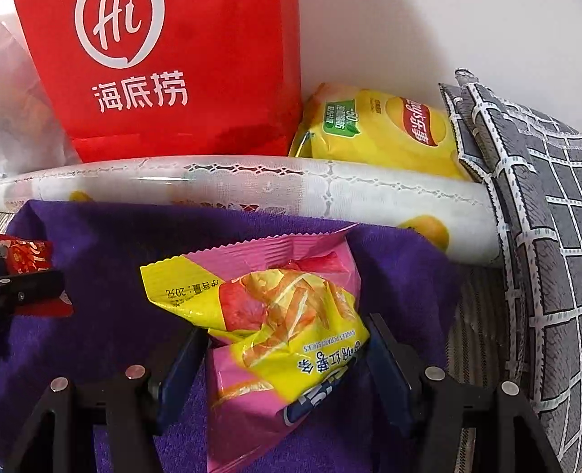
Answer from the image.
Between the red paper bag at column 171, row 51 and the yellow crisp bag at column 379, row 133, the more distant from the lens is the yellow crisp bag.
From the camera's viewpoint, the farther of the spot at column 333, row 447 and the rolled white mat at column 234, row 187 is the rolled white mat at column 234, row 187.
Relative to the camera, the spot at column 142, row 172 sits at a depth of 16 cm.
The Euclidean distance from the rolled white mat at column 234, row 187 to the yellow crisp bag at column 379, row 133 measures 12 cm.
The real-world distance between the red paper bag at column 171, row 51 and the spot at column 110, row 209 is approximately 12 cm.
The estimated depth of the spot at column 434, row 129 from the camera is 21 cm.
